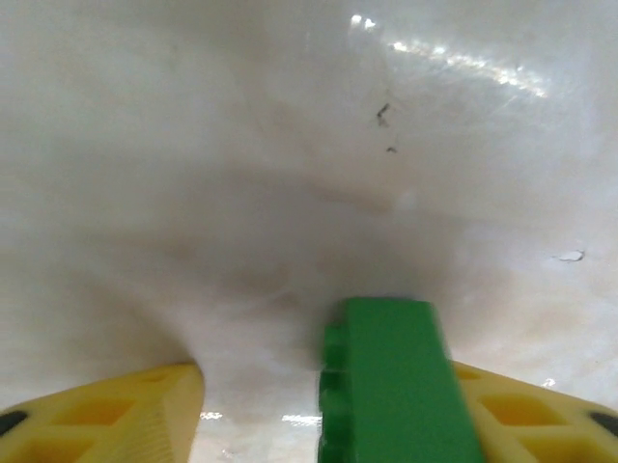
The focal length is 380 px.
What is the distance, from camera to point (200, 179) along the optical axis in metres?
0.063

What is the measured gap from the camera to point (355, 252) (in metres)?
0.075

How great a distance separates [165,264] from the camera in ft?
0.235

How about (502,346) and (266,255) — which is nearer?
(266,255)

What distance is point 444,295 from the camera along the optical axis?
0.280 ft

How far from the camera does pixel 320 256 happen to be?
0.075 m

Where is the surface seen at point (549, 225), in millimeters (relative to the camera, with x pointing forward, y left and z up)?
(78, -51, 2)

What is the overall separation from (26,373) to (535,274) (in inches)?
4.57

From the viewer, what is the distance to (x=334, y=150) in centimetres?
6.3

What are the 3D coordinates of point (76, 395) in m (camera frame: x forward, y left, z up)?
(0.069, 0.041, -0.030)

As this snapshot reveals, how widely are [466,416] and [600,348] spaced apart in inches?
2.84

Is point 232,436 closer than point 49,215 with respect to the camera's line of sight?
No

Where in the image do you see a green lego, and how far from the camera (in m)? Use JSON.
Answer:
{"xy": [401, 376], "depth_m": 0.063}

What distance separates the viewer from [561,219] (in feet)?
0.253

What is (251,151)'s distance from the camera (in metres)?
0.061

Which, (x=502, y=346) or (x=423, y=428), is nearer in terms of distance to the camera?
(x=423, y=428)

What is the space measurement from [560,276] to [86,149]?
0.328 feet

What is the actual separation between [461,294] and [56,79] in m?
0.085
